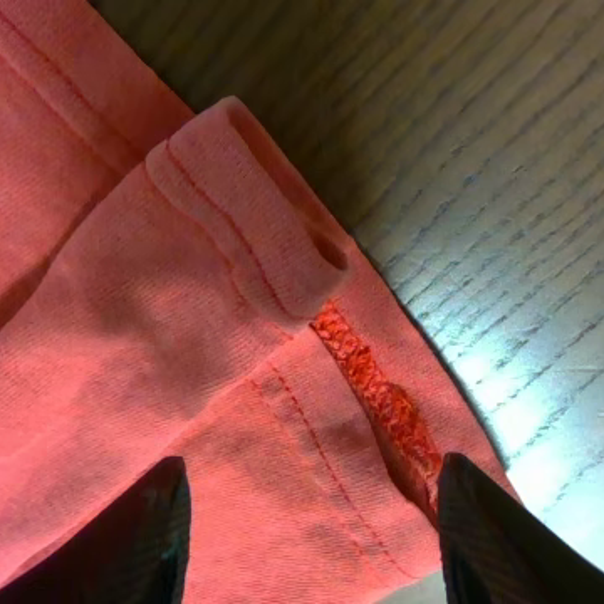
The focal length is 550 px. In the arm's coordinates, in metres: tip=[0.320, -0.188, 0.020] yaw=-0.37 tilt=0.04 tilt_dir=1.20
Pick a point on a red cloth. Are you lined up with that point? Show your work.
Red cloth: pixel (41, 334)
Spot straight below the gripper: (310, 401)
Gap right in the image ≈ -0.056 m
Gap up in the image ≈ 0.018 m
Image right, in the arm's axes = (cos(yaw), sin(yaw)) = (cos(-0.37), sin(-0.37)) = (0.932, -0.362)
Image up, in the arm's axes = (-sin(yaw), cos(yaw)) = (0.362, 0.932)
Move = gap right * image right + gap up * image up = -0.056 * (0.932, -0.362) + 0.018 * (0.362, 0.932) = (-0.046, 0.037) m
New position = tip + move = (0.320, -0.188) + (-0.046, 0.037) = (0.274, -0.151) m
Distance to move = sqrt((-0.046)^2 + 0.037^2) = 0.059 m
Lined up (within 0.02 m)? 0.059 >= 0.02, so no
